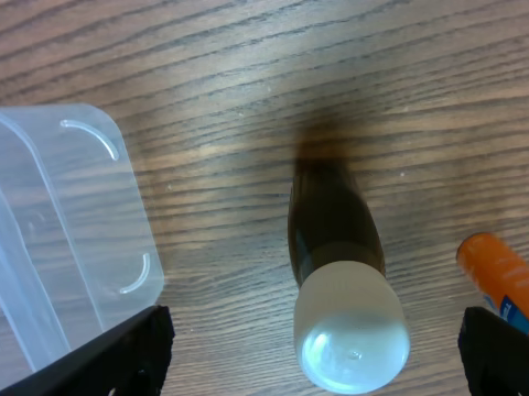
with the container located at column 63, row 270 stationary, does the gripper need to move left to line up with it? Answer yes or no. Answer: yes
In terms of distance from the camera, is the bottle located at column 352, row 334 closer or farther than the container located at column 63, row 270? Answer: closer
Which direction must the bottle located at column 352, row 334 be moved, horizontally, to be centred in the photograph? Answer: left
